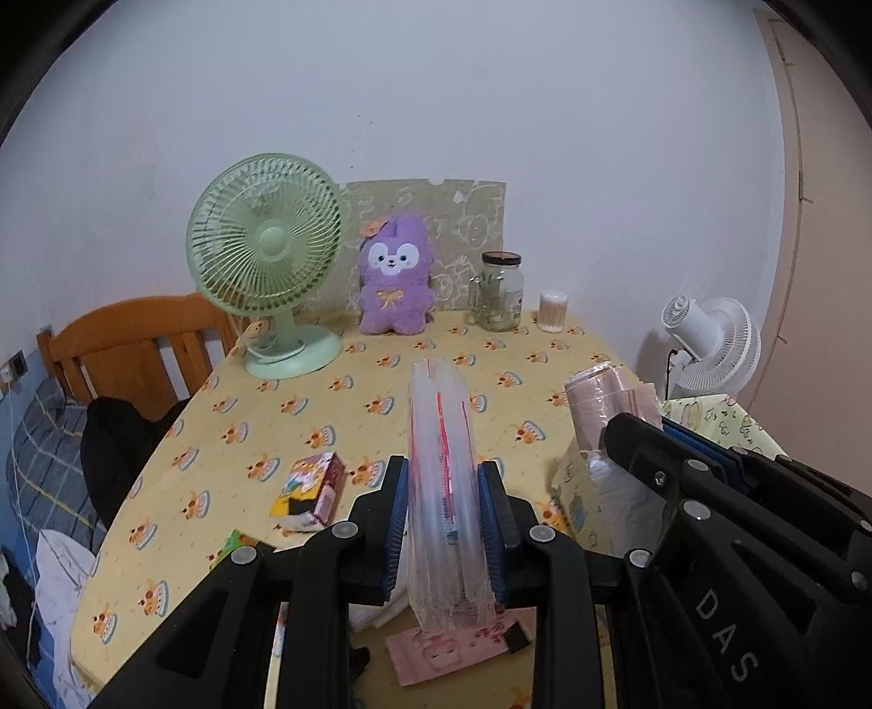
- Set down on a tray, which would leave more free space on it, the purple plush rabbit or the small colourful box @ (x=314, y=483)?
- the small colourful box
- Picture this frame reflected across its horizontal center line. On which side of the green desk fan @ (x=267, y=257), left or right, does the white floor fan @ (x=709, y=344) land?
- right
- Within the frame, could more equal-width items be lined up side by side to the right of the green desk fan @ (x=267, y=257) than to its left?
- yes
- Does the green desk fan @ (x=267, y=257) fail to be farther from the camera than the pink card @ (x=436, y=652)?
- no
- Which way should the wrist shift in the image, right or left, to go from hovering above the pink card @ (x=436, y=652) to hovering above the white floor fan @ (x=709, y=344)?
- right
